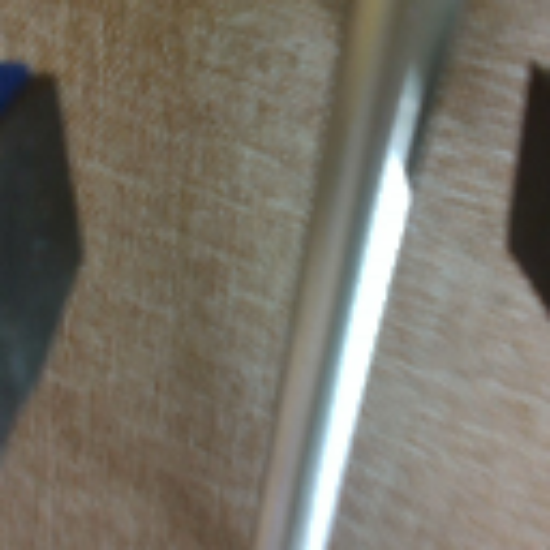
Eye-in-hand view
range to the spot at (272, 40) (cm): 26.1
range to the spot at (496, 191) (cm): 27.1
range to the spot at (285, 66) (cm): 26.5
range to the spot at (320, 62) (cm): 26.1
